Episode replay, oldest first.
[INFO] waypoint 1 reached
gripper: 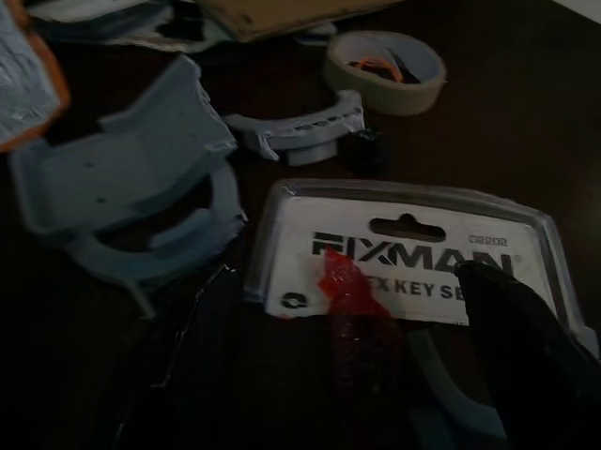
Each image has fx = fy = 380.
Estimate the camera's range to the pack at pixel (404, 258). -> 146 mm
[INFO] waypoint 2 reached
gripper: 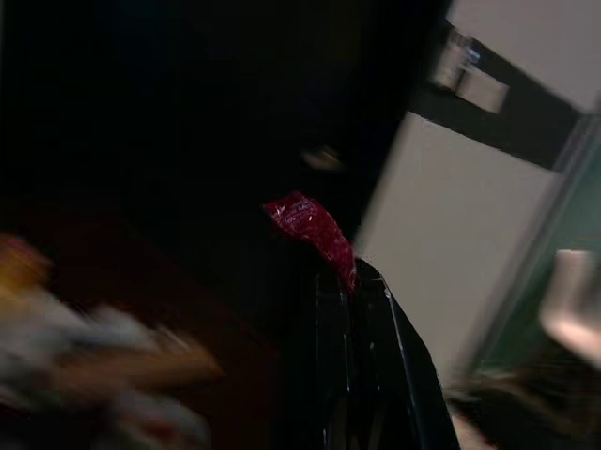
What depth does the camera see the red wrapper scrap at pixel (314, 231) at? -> 99 mm
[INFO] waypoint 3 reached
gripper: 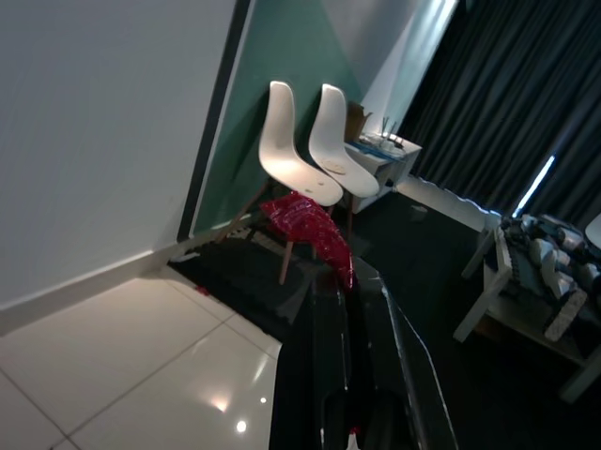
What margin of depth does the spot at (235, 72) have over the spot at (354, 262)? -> 1140 mm
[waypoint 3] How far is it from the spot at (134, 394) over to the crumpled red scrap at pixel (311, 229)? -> 1103 mm
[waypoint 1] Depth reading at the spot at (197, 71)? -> 156 mm
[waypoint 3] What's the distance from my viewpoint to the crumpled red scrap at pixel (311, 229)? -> 102 mm
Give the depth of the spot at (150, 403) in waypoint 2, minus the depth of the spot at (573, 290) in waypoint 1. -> 166 mm
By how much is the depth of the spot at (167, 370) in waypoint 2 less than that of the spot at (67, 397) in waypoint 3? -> 581 mm
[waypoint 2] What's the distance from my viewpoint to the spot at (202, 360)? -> 385 mm
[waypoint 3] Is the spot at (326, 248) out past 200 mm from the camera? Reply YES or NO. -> NO
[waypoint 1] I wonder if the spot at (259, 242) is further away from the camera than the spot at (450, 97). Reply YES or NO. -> NO
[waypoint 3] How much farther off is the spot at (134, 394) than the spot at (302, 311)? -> 918 mm
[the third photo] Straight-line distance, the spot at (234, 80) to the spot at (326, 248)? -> 1271 mm
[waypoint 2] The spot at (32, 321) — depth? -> 343 mm
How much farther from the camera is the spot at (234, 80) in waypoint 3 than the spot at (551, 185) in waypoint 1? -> 1080 mm
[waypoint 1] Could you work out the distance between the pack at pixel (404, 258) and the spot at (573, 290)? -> 65 mm
